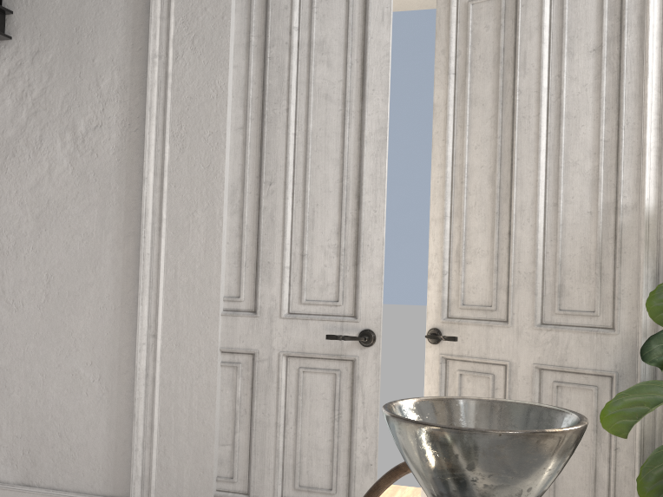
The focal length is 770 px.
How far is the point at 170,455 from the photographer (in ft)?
12.1

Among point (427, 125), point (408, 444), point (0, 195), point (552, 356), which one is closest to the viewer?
point (408, 444)

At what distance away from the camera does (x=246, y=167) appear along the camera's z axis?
3681 mm

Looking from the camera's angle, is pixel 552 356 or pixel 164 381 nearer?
pixel 552 356

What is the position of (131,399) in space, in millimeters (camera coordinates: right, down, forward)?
(-978, 739, 3779)

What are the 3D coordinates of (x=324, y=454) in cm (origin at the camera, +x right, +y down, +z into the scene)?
(-3, 94, 350)

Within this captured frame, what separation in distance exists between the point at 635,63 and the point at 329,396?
6.37 ft

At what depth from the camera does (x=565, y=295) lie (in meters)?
3.31

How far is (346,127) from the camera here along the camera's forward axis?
353cm

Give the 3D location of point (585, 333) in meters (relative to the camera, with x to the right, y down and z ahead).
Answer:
(1.07, 0.36, 3.22)

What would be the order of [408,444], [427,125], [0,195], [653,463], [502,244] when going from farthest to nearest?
[427,125] > [0,195] > [502,244] > [653,463] > [408,444]

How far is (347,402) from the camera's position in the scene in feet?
11.4

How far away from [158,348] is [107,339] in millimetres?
298

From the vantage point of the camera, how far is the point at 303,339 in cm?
353

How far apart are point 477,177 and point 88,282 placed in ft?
6.53

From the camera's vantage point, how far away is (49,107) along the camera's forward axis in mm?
4017

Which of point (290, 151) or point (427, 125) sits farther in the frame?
point (427, 125)

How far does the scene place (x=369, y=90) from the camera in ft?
11.5

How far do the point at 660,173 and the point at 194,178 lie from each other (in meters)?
2.09

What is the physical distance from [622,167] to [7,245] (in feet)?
9.99

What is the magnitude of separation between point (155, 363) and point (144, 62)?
1488 millimetres

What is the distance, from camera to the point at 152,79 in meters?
3.80
